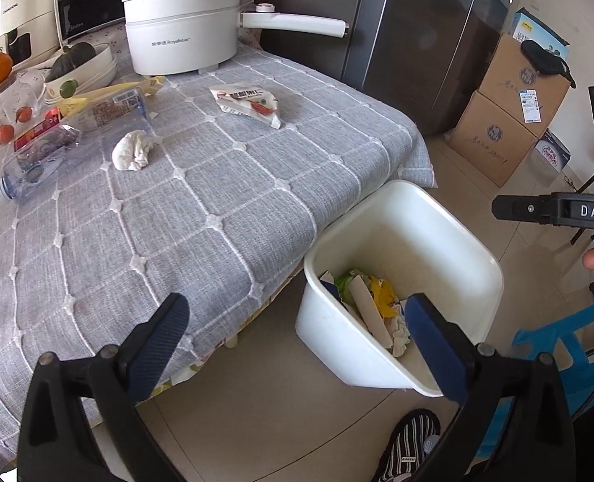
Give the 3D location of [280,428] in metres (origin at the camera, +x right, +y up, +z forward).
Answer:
(-0.029, -0.328, 0.360)

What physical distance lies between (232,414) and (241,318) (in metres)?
0.295

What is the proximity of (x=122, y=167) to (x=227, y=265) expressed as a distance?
15.8 centimetres

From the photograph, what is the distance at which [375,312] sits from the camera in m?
0.353

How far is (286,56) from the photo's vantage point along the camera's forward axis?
620 mm

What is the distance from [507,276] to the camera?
602 millimetres

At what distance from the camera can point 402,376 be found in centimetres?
19.7

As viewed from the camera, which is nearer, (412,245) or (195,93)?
(195,93)

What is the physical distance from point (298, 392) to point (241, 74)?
559mm

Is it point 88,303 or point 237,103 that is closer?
point 88,303

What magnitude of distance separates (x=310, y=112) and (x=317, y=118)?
16 mm

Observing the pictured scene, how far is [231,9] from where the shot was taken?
0.292 meters

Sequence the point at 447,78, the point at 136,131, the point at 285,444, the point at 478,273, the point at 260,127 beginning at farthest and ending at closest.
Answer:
the point at 447,78, the point at 285,444, the point at 478,273, the point at 260,127, the point at 136,131

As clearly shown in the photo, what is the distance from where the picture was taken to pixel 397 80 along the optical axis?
52.3 centimetres

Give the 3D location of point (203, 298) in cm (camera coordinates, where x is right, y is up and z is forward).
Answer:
(-6.7, -4.2, 17.3)

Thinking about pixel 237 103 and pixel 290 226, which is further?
pixel 237 103

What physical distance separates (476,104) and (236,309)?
3.603 ft

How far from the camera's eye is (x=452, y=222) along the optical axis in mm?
311

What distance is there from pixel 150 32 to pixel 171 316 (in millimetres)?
433

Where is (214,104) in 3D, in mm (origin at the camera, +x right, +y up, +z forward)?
(-113, 183, 302)

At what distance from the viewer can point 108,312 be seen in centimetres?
14.3

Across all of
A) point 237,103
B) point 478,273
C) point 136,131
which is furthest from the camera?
point 478,273

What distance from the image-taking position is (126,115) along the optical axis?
0.702 ft
